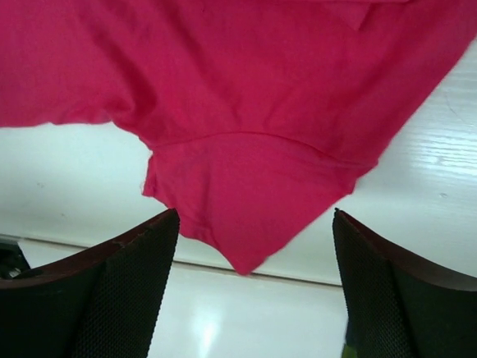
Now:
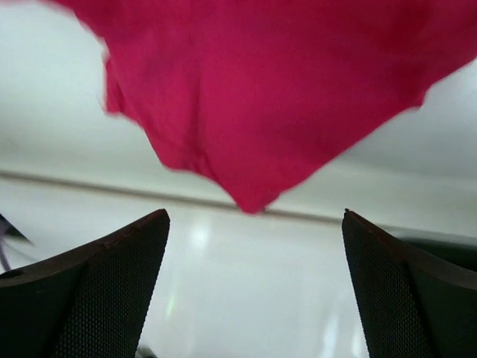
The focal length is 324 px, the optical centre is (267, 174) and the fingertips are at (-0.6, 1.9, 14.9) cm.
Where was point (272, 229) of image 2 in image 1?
[261, 288]
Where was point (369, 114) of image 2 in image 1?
[319, 199]
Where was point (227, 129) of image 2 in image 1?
[227, 207]
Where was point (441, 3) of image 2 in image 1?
[349, 135]
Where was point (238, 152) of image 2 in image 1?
[234, 224]
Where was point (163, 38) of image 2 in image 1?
[189, 149]
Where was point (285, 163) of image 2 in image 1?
[266, 234]
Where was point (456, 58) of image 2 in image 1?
[366, 163]
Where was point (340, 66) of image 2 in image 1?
[297, 168]
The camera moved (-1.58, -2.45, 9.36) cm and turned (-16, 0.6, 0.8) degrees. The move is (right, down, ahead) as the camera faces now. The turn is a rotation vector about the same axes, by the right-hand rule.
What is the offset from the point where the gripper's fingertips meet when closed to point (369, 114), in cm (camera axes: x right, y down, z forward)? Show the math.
Match in image 1: (319, 199)
Lens distortion: small
Without the rotation = (319, 199) rotated by (16, -0.6, -0.8) degrees = (316, 107)
Disparity in x = 316 − 369 = -53 px
Pixels from centre = 316 − 267 = 49 px
Depth = (focal length × move right − pixels from centre × move ahead) / disparity = (324 × (-1.58) − 49 × 9.36) / (-53) = (-511.92 − 458.64) / (-53) = -970.56 / (-53) = 18.3 cm
Right of the camera = (x − centre x) × depth / focal length = (369 − 267) × 18.3 / 324 = 5.8 cm
Down from the camera = (y − centre y) × depth / focal length = (114 − 174) × 18.3 / 324 = -3.4 cm
Offset = (right, down, depth) − fingertips = (5.8, -3.4, 18.3) − (-0.6, 1.9, 14.9) = (6.4, -5.3, 3.4) cm
Between the fingers? no
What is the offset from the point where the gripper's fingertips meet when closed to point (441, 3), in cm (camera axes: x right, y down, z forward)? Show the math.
Match in image 1: (349, 135)
Lens distortion: small
Without the rotation = (349, 135) rotated by (16, -0.6, -0.8) degrees = (350, 36)
Disparity in x = 350 − 441 = -91 px
Pixels from centre = 350 − 267 = 83 px
Depth = (focal length × move right − pixels from centre × move ahead) / disparity = (324 × (-1.58) − 83 × 9.36) / (-91) = (-511.92 − 776.88) / (-91) = -1288.8 / (-91) = 14.2 cm
Right of the camera = (x − centre x) × depth / focal length = (441 − 267) × 14.2 / 324 = 7.6 cm
Down from the camera = (y − centre y) × depth / focal length = (3 − 174) × 14.2 / 324 = -7.5 cm
Offset = (right, down, depth) − fingertips = (7.6, -7.5, 14.2) − (-0.6, 1.9, 14.9) = (8.2, -9.4, -0.7) cm
Between the fingers? no
